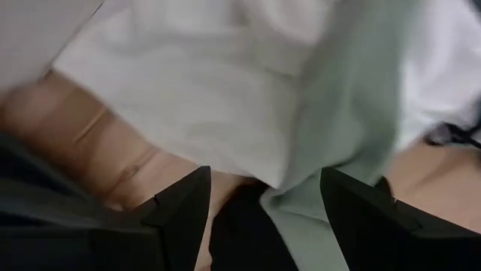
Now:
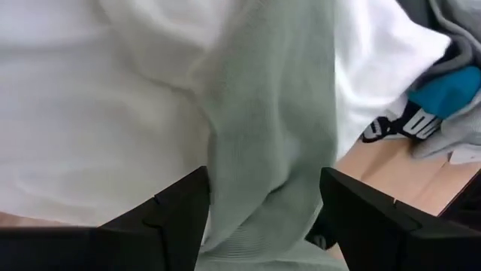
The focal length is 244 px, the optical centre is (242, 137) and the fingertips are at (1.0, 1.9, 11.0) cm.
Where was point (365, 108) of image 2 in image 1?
[431, 111]
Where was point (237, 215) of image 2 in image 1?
[305, 171]
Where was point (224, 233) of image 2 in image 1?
[293, 183]
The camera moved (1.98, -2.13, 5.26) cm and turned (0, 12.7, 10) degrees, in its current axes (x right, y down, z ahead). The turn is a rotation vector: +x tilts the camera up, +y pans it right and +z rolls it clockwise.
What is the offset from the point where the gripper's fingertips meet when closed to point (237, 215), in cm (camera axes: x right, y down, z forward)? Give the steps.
In image 1: (305, 171)
Lens distortion: small
Corrected for the turn = (305, 171) rotated by (0, -12.7, -10) degrees = (255, 163)
Shift in y = 163 - 215 = -52 px
Pixels from centre = 163 - 137 = 26 px
Depth = (focal length · move down - pixels from centre · move ahead) / shift = (244 · (-2.13) - 26 · 5.26) / (-52) = (-519.72 - 136.76) / (-52) = -656.48 / (-52) = 12.6 cm
Right of the camera = (x - centre x) · depth / focal length = (237 - 242) · 12.6 / 244 = -0.3 cm
Down from the camera = (y - centre y) · depth / focal length = (215 - 137) · 12.6 / 244 = 4.0 cm
From the fingertips = (right, down, depth) - fingertips = (-0.3, 4.0, 12.6) - (1.0, 1.9, 11.0) = (-1.3, 2.1, 1.6) cm
If I closed now, would that point be between the fingertips? no
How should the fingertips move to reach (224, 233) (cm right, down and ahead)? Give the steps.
In image 1: (293, 183)
Lens distortion: small
Corrected for the turn = (293, 183) rotated by (0, -12.7, -10) degrees = (245, 177)
Shift in y = 177 - 233 = -56 px
Pixels from centre = 177 - 137 = 40 px
Depth = (focal length · move down - pixels from centre · move ahead) / shift = (244 · (-2.13) - 40 · 5.26) / (-56) = (-519.72 - 210.4) / (-56) = -730.12 / (-56) = 13.0 cm
Right of the camera = (x - centre x) · depth / focal length = (224 - 242) · 13.0 / 244 = -1.0 cm
Down from the camera = (y - centre y) · depth / focal length = (233 - 137) · 13.0 / 244 = 5.1 cm
From the fingertips = (right, down, depth) - fingertips = (-1.0, 5.1, 13.0) - (1.0, 1.9, 11.0) = (-2.0, 3.2, 2.0) cm
If I closed now, would that point be between the fingertips? no
